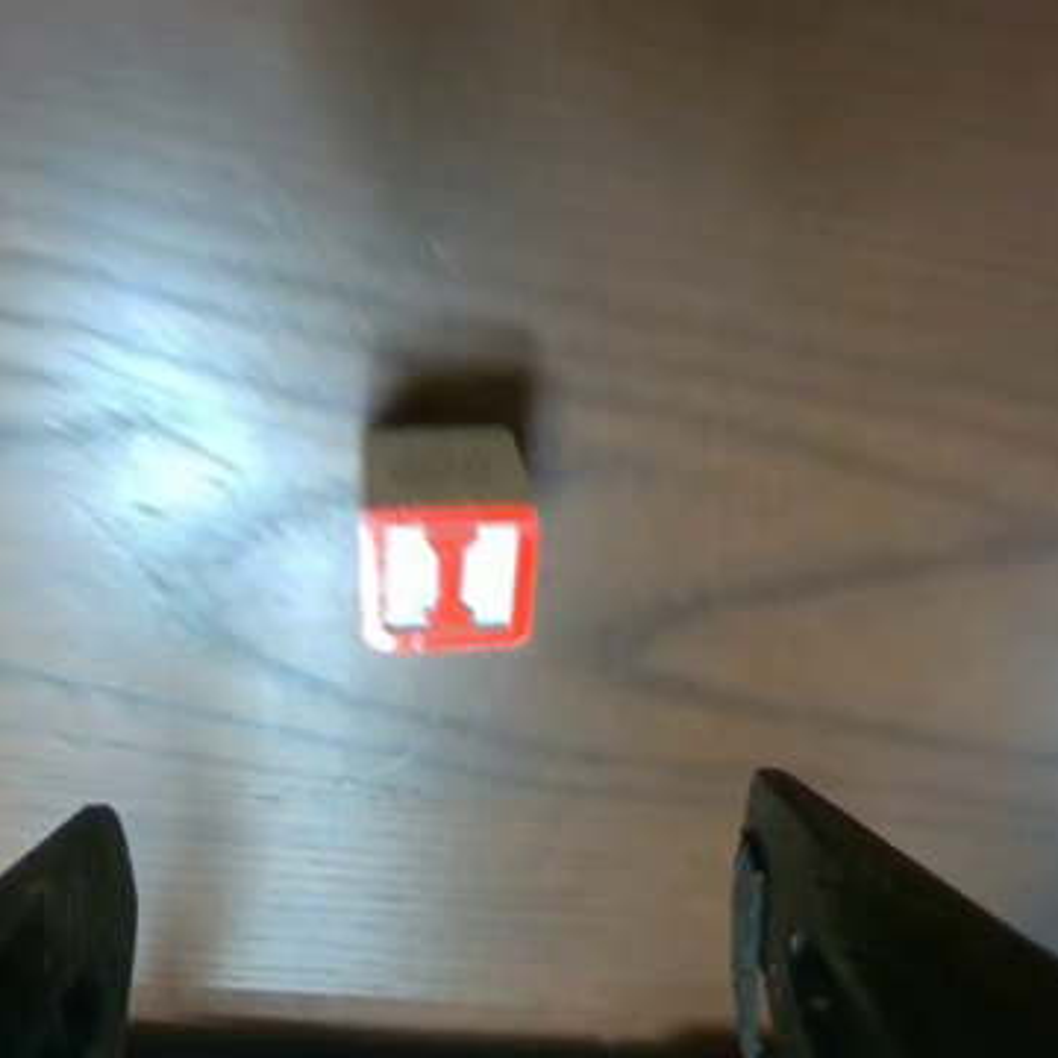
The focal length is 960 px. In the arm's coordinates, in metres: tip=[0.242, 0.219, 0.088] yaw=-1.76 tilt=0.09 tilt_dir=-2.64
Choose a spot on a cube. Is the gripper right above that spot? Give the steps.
Cube: at (451, 515)
Where the gripper would land: (388, 533)
Gap right in the image: about 0.011 m
Gap up in the image: about 0.003 m
Image right, in the arm's axes = (cos(yaw), sin(yaw)) = (cos(-1.76), sin(-1.76)) = (-0.188, -0.982)
Image up, in the arm's axes = (-sin(yaw), cos(yaw)) = (0.982, -0.188)
Move = gap right * image right + gap up * image up = 0.011 * (-0.188, -0.982) + 0.003 * (0.982, -0.188) = (0.001, -0.011) m
Goal = tip + move = (0.242, 0.219) + (0.001, -0.011) = (0.243, 0.208) m
Length of the move = sqrt(0.001^2 + (-0.011)^2) = 0.011 m
Lined up (within 0.02 m)? 0.011 < 0.02, so yes
